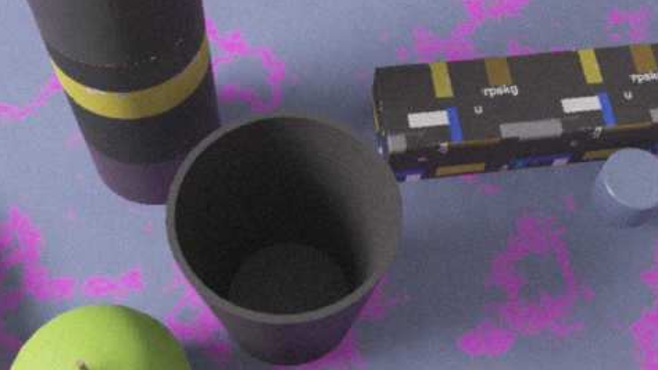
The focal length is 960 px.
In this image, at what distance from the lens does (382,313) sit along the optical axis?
429 mm

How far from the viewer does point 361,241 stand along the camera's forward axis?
0.398 meters

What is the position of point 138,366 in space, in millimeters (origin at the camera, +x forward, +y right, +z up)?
(356, -69, -66)

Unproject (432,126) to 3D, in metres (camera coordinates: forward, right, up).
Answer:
(0.434, 0.047, 0.026)

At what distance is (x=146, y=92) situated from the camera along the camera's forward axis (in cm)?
36.6

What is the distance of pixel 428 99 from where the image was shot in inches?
17.34

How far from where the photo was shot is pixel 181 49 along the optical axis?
358 mm

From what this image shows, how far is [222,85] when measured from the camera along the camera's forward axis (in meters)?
0.481

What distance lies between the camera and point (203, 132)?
0.418 metres

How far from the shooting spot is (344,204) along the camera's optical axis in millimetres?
397

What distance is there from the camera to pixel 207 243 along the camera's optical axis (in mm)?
389

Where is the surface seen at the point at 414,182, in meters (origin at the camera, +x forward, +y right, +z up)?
(0.459, 0.041, 0.001)
